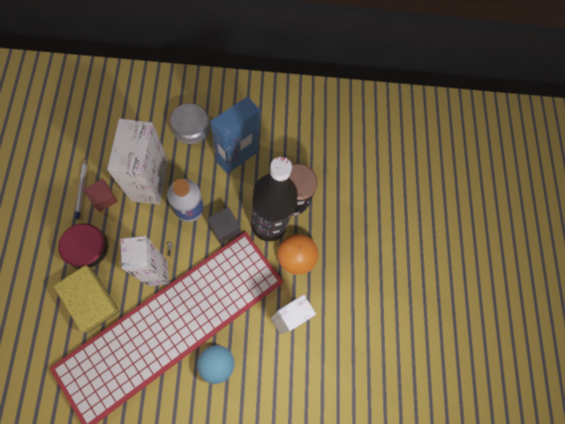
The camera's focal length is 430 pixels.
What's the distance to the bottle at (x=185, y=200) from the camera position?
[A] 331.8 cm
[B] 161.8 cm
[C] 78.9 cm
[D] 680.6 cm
C

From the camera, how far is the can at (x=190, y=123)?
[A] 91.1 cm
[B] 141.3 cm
A

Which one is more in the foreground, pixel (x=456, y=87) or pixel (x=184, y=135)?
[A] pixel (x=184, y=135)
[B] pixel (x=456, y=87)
A

